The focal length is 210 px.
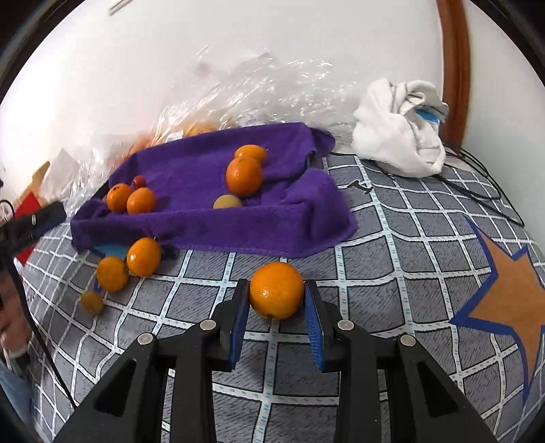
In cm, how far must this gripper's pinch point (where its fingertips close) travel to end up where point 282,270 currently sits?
2.3

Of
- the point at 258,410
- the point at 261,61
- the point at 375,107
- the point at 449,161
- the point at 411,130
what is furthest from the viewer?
the point at 261,61

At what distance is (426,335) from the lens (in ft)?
0.304

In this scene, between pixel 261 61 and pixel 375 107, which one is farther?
pixel 261 61

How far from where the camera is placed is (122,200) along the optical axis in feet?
0.735

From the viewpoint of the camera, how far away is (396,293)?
11.7cm

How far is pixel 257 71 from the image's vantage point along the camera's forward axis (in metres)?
0.336

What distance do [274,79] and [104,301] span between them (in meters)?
0.431

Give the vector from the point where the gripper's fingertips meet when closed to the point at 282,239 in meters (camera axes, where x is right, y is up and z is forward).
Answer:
(0.003, 0.032, 0.025)

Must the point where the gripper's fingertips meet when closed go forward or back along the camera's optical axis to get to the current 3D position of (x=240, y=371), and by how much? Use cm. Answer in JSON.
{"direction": "back", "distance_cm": 2.7}

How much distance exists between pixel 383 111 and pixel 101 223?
35.9 cm

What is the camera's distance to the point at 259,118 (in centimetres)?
32.9

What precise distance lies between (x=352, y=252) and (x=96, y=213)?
1.129 feet

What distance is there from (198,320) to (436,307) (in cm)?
16.4

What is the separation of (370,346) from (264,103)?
40.3cm

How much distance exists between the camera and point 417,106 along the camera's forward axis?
20.2 centimetres

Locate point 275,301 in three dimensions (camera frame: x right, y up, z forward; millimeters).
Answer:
(-1, -35, 103)

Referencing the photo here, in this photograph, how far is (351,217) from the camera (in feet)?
0.566

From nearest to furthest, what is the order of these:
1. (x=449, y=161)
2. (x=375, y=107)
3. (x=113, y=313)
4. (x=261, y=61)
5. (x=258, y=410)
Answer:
1. (x=258, y=410)
2. (x=113, y=313)
3. (x=375, y=107)
4. (x=449, y=161)
5. (x=261, y=61)

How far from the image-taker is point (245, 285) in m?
0.110

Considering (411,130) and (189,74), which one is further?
(189,74)

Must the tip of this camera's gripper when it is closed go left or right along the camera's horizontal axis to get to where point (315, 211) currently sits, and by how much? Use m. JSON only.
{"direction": "right", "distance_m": 0.027}

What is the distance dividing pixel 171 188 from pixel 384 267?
0.866 feet

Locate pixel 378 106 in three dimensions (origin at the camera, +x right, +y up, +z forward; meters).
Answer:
(0.131, 0.161, 0.210)

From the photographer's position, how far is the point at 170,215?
0.161 m

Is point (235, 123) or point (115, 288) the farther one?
point (235, 123)

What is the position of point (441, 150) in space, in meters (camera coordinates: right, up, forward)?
(0.220, 0.110, 0.199)
